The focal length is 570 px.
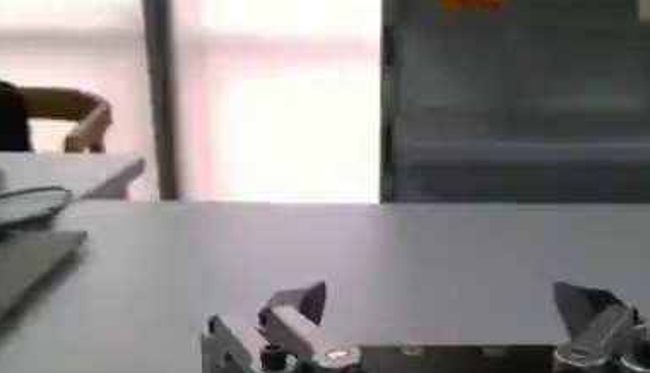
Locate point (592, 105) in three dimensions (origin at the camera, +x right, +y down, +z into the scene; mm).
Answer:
(735, -222, 1453)

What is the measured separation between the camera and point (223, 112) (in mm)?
1823

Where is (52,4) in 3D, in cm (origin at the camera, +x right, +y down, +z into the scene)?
(-81.8, -55.7, 181.7)

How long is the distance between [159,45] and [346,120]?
1.988 ft

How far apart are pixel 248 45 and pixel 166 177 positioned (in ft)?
1.67

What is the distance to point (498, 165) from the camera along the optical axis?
150.0cm

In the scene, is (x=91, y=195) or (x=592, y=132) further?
(x=592, y=132)

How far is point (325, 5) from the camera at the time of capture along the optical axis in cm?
166.5

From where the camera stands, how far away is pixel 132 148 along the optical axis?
192.1 centimetres

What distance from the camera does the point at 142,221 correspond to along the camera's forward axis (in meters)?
0.61

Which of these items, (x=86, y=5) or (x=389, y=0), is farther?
(x=86, y=5)

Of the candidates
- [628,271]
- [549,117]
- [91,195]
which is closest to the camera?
[628,271]

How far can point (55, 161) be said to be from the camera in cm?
84.1

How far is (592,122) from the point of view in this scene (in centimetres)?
132.6

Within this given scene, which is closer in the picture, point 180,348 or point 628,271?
point 180,348

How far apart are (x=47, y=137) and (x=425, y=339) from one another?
1.77 m

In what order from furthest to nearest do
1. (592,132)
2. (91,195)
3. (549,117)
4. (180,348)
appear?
1. (549,117)
2. (592,132)
3. (91,195)
4. (180,348)

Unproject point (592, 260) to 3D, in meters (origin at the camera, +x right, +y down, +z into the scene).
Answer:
(0.240, 0.067, 0.481)

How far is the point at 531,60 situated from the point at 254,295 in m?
1.22

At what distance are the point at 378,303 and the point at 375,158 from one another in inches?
53.70

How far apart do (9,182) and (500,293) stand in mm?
612

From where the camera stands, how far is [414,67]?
4.833 feet

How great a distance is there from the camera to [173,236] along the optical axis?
569mm
